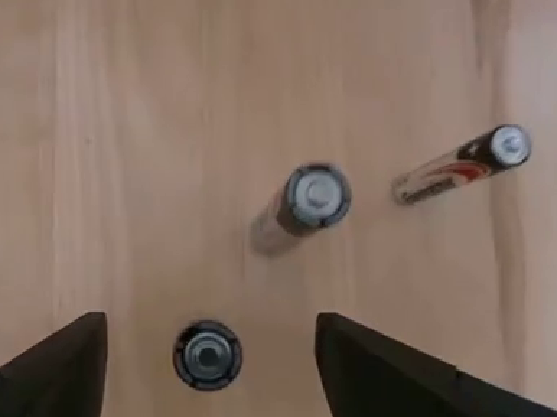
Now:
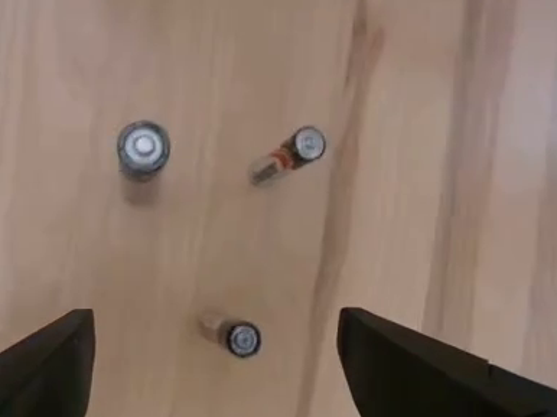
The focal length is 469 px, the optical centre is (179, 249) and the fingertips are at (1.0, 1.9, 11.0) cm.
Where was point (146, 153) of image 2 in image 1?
[322, 203]
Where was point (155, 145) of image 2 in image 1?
[332, 191]
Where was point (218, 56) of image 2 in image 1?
[328, 72]
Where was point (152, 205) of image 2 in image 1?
[291, 254]
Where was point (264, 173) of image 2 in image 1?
[426, 192]
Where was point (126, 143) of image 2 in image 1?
[296, 194]
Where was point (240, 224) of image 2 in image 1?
[397, 252]
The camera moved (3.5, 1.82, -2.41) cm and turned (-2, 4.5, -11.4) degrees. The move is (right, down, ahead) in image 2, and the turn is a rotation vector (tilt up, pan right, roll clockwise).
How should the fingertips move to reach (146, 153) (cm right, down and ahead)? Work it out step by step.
Same point in image 1: (322, 203)
Lens distortion: small
With the camera's turn undone = (322, 203) rotated by (2, -4.5, 11.4) degrees = (291, 213)
Shift in x = 291 - 146 = 145 px
Pixels from centre = 291 - 179 = 112 px
Depth = (focal length · move right - pixels from centre · move ahead) / shift = (469 · 3.5 - 112 · (-2.41)) / 145 = (1641.5 - (-269.92)) / 145 = 1911.42 / 145 = 13.2 cm
Right of the camera = (x - centre x) · depth / focal length = (146 - 179) · 13.2 / 469 = -0.9 cm
Down from the camera = (y - centre y) · depth / focal length = (153 - 249) · 13.2 / 469 = -2.7 cm
From the fingertips = (right, down, depth) - fingertips = (-0.9, -2.7, 13.2) - (1.0, 1.9, 11.0) = (-1.9, -4.6, 2.2) cm
Would closing now pinch that exact spot? no
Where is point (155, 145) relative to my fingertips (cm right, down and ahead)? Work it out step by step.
Same point in image 1: (332, 191)
Lens distortion: small
With the camera's turn undone = (332, 191) rotated by (2, -4.5, 11.4) degrees = (303, 203)
Shift in x = 303 - 155 = 148 px
Pixels from centre = 303 - 179 = 124 px
Depth = (focal length · move right - pixels from centre · move ahead) / shift = (469 · 3.5 - 124 · (-2.41)) / 148 = (1641.5 - (-298.84)) / 148 = 1940.34 / 148 = 13.1 cm
Right of the camera = (x - centre x) · depth / focal length = (155 - 179) · 13.1 / 469 = -0.7 cm
Down from the camera = (y - centre y) · depth / focal length = (145 - 249) · 13.1 / 469 = -2.9 cm
From the fingertips = (right, down, depth) - fingertips = (-0.7, -2.9, 13.1) - (1.0, 1.9, 11.0) = (-1.7, -4.8, 2.1) cm
Would closing now pinch that exact spot? no
